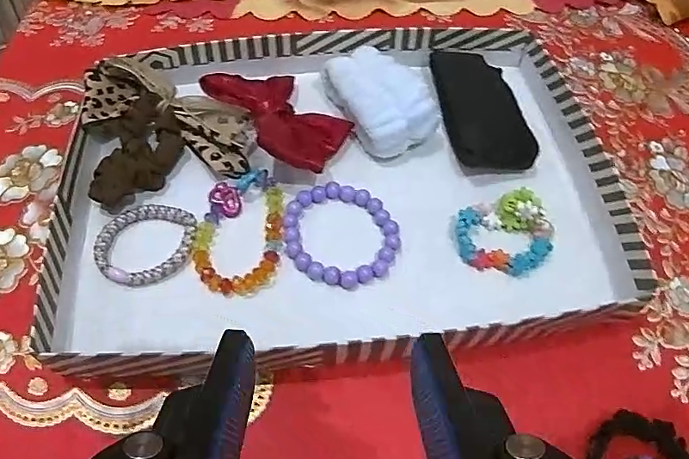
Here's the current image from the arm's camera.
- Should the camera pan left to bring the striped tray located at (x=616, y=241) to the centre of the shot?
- No.
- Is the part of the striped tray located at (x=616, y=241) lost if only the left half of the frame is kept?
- Yes.
